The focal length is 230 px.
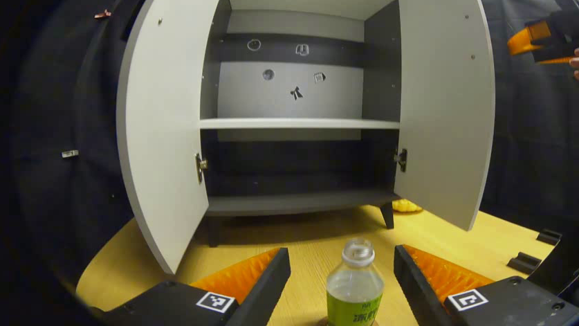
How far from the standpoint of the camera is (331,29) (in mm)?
641

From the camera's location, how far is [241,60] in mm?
641

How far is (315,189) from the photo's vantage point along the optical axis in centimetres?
58.5

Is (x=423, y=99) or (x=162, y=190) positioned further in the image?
(x=423, y=99)

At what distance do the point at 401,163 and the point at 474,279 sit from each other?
44.0cm

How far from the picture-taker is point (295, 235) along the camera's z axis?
21.96 inches

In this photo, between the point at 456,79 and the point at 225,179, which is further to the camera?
the point at 225,179

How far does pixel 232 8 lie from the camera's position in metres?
0.57

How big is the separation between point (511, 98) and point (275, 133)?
52.38 inches

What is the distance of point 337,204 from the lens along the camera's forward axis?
1.611ft

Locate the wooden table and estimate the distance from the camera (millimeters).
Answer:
[286,240], 540 millimeters

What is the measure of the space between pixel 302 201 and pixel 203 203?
0.752 ft

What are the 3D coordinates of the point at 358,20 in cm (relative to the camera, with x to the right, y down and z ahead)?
(22.7, -60.7, 63.8)

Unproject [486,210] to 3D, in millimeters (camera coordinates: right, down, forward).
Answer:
(1176, 380, 931)

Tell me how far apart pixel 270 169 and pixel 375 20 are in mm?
677

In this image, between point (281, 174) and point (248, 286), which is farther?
point (281, 174)

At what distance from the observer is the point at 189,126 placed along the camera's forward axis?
367 millimetres

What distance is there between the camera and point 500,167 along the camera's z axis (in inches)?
33.51

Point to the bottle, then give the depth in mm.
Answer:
(354, 300), 182 mm

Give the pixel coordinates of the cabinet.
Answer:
[306, 102]
